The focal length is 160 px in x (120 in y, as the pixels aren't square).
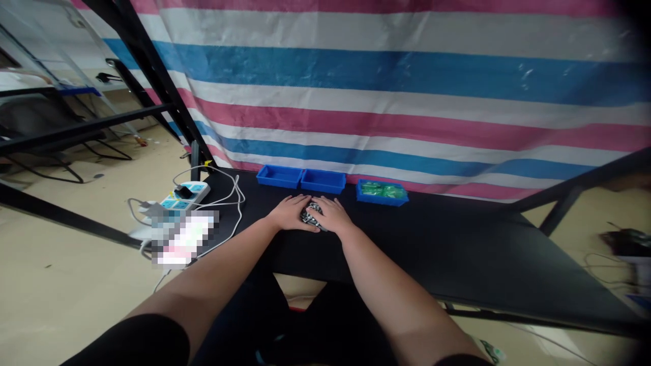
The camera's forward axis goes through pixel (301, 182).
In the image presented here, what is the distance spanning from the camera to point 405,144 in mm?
436

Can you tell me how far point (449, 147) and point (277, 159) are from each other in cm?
49.0

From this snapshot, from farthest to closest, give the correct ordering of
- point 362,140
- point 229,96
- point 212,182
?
point 212,182
point 362,140
point 229,96

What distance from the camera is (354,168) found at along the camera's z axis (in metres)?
0.549

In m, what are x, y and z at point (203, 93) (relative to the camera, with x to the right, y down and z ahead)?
(-0.245, -0.295, 0.397)

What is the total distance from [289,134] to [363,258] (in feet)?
1.440

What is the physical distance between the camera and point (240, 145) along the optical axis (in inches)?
20.47

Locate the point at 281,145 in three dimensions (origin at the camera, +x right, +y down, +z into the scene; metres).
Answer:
(-0.065, -0.156, 0.503)

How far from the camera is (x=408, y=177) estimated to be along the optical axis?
0.533 metres

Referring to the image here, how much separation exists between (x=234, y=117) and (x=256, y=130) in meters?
0.069

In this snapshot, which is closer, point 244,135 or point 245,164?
point 244,135

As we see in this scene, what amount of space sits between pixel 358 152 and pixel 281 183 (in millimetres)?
279

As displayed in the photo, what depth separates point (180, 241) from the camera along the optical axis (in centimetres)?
36.3

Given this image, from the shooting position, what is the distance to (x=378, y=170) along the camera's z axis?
535mm

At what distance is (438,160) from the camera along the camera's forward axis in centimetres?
46.6

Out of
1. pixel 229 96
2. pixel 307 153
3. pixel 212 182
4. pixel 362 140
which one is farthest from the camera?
pixel 212 182

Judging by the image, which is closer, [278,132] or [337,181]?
[278,132]

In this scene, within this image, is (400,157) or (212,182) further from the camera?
(212,182)

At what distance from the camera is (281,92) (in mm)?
357

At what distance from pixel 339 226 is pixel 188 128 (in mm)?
573

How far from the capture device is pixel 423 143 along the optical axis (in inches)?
16.67

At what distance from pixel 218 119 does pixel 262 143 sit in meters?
0.142

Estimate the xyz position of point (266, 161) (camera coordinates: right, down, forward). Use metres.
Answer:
(-0.127, -0.101, 0.578)
